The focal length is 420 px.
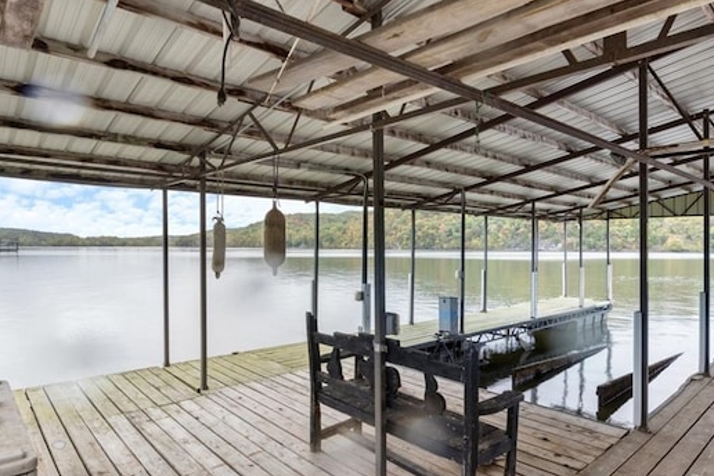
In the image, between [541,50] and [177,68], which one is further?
[177,68]

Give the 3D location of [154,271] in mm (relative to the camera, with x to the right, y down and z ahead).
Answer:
(-15143, 2545, 30065)

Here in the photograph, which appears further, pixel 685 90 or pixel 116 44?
pixel 685 90

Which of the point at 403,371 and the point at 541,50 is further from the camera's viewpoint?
the point at 403,371

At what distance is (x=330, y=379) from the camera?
10.7ft

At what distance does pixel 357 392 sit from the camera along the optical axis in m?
3.07

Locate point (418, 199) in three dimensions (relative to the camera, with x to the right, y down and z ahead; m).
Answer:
(1.33, -0.83, 9.44)

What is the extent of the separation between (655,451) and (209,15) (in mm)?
4804

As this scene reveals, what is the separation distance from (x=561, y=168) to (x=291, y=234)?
10.5m

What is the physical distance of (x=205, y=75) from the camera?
3629 millimetres

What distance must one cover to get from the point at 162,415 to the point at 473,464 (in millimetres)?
3146

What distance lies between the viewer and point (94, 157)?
4821mm

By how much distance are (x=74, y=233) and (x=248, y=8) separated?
37629mm

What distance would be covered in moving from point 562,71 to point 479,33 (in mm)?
1231

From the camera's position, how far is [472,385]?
236 centimetres

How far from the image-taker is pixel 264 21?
1.28m

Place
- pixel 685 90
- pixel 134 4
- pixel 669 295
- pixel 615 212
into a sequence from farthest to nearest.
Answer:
pixel 669 295
pixel 615 212
pixel 685 90
pixel 134 4

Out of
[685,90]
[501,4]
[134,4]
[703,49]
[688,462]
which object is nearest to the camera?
[501,4]

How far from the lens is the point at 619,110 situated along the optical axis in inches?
249

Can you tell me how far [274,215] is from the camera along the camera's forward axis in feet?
13.0

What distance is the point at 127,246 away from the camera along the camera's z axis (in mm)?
40095

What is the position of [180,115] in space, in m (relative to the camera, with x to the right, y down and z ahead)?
(-1.86, -1.28, 4.31)

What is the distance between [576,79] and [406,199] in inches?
172
